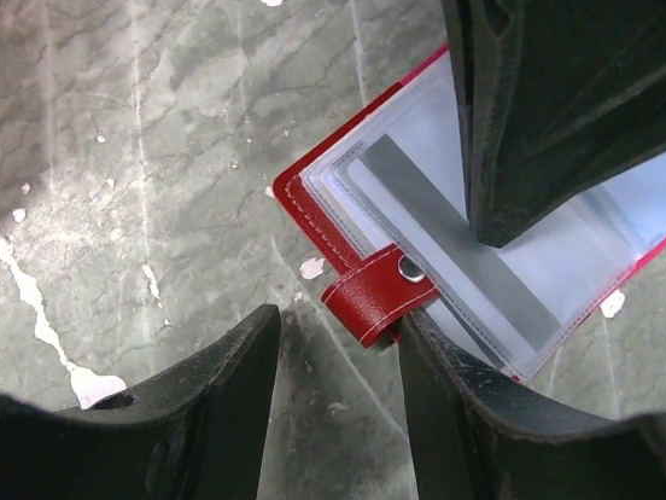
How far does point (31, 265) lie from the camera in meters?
0.154

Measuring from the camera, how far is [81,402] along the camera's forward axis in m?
0.151

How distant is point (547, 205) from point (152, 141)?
0.411ft

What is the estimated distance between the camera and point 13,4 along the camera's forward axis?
160 mm

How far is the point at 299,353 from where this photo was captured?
156 millimetres

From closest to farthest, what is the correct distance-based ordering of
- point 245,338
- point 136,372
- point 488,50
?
1. point 488,50
2. point 245,338
3. point 136,372

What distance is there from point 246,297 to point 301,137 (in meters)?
0.057

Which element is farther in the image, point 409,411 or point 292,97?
point 292,97

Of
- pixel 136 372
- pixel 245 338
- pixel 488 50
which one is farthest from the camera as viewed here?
pixel 136 372

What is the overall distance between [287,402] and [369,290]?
47 mm

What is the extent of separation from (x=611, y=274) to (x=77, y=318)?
0.576ft

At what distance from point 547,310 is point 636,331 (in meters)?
0.041

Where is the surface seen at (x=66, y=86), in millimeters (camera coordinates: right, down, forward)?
(-89, -54, 159)

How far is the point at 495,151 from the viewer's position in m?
0.112

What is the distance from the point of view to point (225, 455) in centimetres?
8.8

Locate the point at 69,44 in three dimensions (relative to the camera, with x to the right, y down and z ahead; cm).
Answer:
(-8.8, -6.9, 16.0)

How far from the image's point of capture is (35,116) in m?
0.158

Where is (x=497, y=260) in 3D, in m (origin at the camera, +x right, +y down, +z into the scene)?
(0.053, 0.003, 0.152)

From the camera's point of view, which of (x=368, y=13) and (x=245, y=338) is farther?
(x=368, y=13)

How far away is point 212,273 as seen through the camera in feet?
0.514

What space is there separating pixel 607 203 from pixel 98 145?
0.171 m

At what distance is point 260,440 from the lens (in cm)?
12.2
